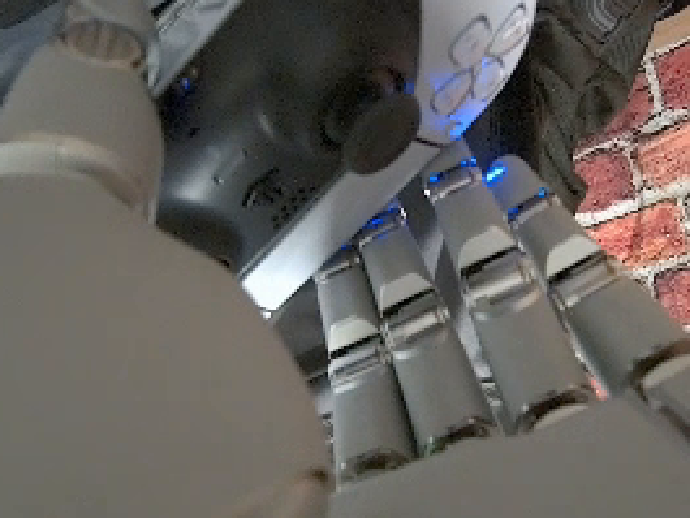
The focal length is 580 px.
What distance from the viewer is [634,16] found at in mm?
285

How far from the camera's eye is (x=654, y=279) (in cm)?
61.6

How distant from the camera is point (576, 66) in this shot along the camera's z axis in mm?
277

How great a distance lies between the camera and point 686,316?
0.60 metres

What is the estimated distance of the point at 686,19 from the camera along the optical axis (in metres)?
0.54
